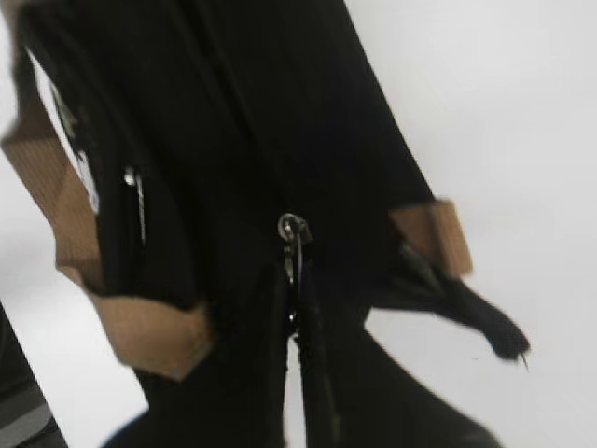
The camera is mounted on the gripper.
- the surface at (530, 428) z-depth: 0.341 m
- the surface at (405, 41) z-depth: 0.353 m
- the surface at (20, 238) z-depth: 0.307 m
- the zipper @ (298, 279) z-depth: 0.108 m
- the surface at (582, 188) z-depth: 0.362 m
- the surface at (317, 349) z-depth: 0.081 m
